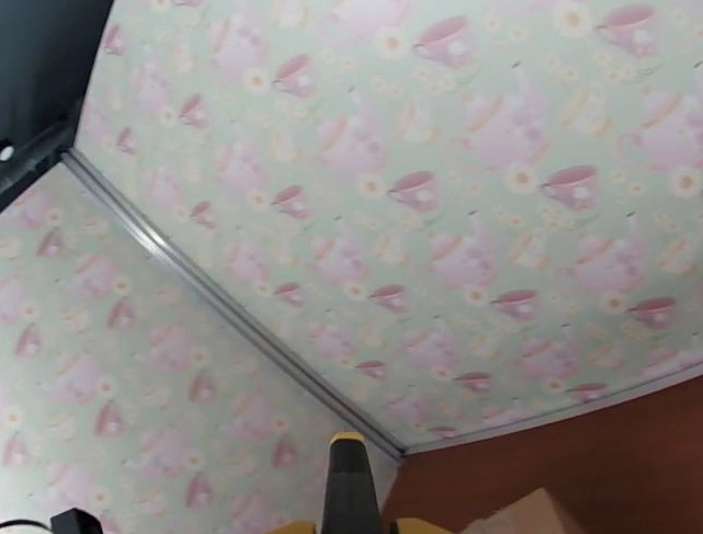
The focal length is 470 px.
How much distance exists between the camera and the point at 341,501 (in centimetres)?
8.8

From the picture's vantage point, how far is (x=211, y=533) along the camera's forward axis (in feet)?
2.210

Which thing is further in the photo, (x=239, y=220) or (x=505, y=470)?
(x=239, y=220)

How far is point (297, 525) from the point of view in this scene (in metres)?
0.078

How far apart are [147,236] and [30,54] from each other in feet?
8.660

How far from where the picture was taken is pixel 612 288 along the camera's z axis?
49.5 centimetres

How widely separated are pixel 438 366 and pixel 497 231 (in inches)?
11.26

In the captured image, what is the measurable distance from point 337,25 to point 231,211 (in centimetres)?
36.1

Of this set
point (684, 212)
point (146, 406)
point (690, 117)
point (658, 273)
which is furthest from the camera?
point (146, 406)

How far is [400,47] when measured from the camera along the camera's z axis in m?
0.446

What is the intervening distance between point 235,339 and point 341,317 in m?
0.233

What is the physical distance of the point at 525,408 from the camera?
696 mm

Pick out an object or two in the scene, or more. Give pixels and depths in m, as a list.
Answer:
- knife [347,501]: 0.088 m

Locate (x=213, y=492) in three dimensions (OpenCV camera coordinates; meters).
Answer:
(-0.246, 0.391, 0.712)

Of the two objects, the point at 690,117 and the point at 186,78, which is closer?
the point at 690,117

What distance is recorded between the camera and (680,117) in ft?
1.114

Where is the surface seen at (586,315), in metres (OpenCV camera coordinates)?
(0.302, 0.058, 0.537)

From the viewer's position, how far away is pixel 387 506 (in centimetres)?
78.8
